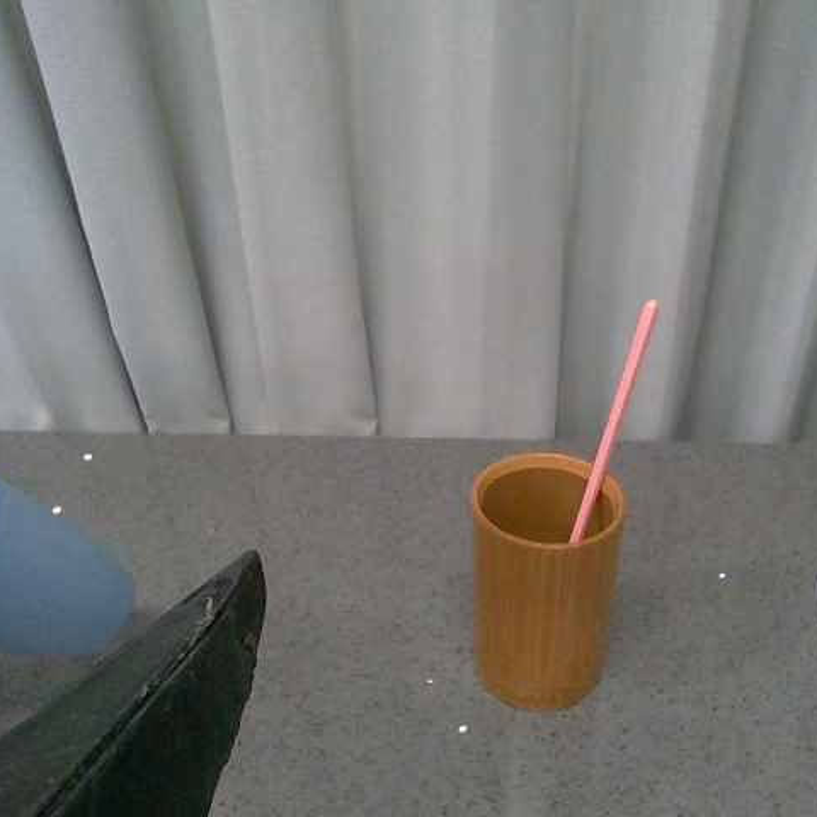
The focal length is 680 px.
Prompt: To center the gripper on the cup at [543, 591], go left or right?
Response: Right.

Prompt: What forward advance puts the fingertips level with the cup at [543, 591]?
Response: About 178 mm.

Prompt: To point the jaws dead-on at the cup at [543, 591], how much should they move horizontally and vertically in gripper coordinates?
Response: Right 27 mm / down 180 mm.

